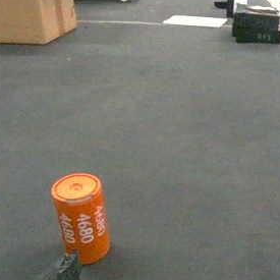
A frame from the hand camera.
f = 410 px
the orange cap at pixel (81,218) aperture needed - 4.4 centimeters.
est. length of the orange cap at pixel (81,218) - 9.2 centimeters.
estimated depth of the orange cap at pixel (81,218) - 38.0 centimeters.
